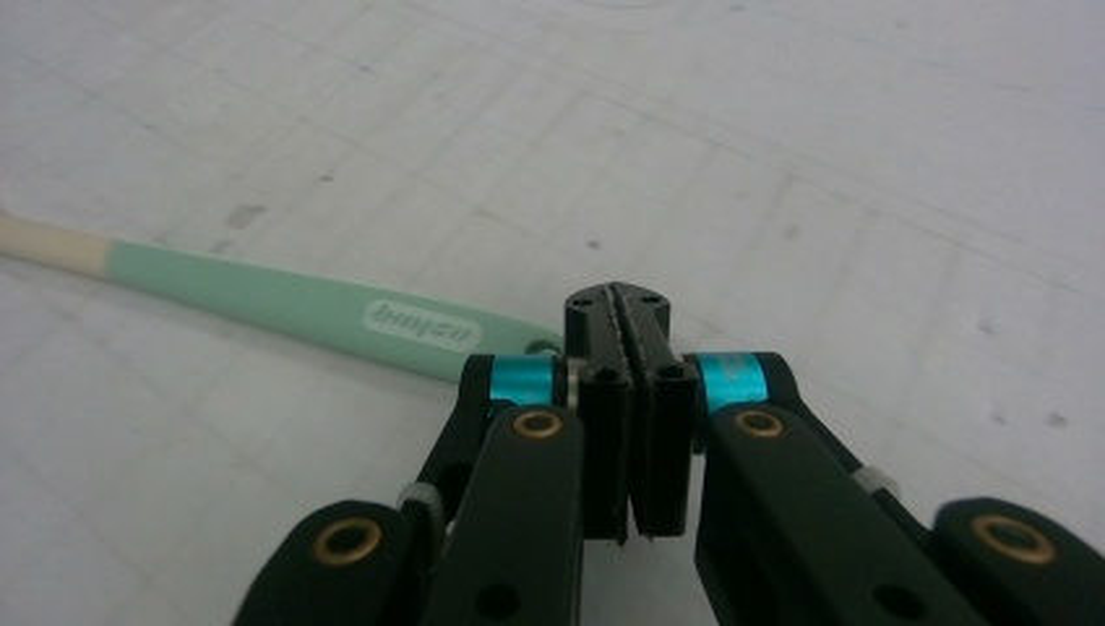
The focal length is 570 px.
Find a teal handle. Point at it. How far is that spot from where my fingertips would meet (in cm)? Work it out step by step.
Where the fingertips would meet: pixel (596, 345), depth ≈ 11.2 cm
Teal handle: pixel (407, 332), depth ≈ 10.3 cm
Forward = object depth - fingertip depth = 10.3 - 11.2 = -0.9 cm
Right of the fingertips ≈ -3.5 cm
Down from the fingertips ≈ -0.3 cm
Straight-line distance = √(forward² + right² + down²) = √((-0.9)² + (-3.5)² + (-0.3)²) = 3.6 cm
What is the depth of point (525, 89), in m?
0.157
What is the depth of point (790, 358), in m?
0.114
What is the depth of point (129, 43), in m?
0.173
